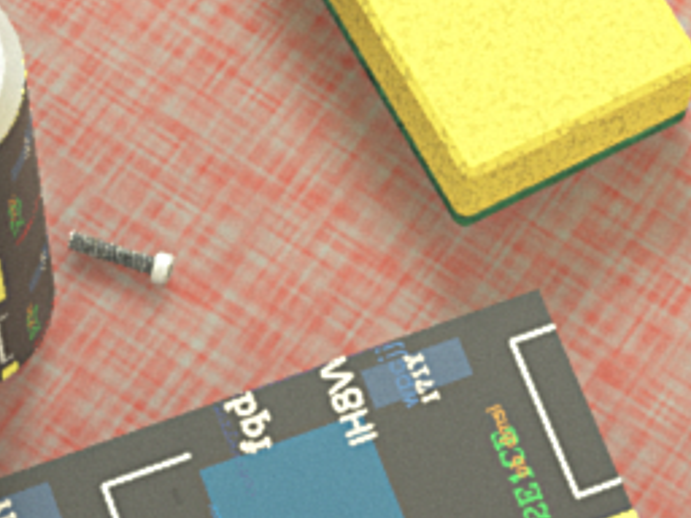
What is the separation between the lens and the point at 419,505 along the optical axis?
82.2cm

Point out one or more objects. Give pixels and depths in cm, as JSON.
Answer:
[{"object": "bolt", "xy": [125, 257], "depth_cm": 85.0}]

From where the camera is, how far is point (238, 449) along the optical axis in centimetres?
82.6

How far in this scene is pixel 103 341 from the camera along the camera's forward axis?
848 mm

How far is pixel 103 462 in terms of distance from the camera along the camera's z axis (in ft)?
2.703
